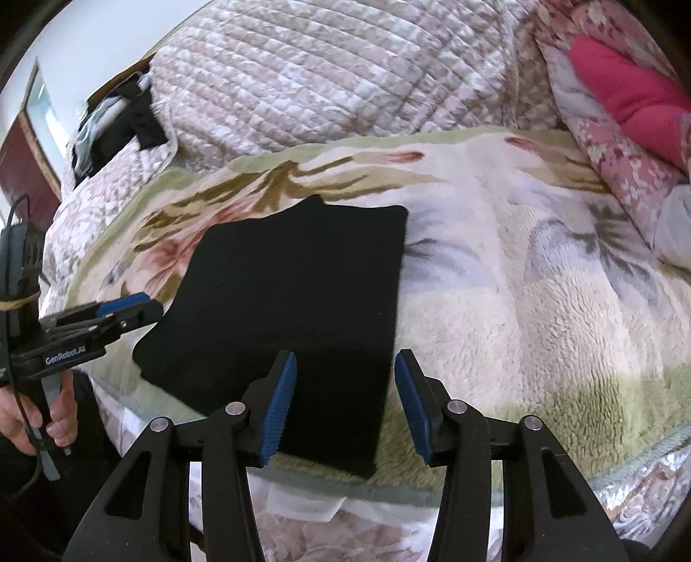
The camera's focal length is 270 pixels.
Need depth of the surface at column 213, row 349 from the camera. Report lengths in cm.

16.1 cm or so.

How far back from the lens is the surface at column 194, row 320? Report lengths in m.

The depth is 0.182 m.

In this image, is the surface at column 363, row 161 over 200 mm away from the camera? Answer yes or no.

yes

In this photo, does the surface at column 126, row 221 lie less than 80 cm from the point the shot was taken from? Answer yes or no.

yes

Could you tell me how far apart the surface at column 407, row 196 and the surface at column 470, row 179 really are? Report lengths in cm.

roughly 8.2 cm

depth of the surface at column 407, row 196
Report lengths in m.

The depth is 0.253 m.

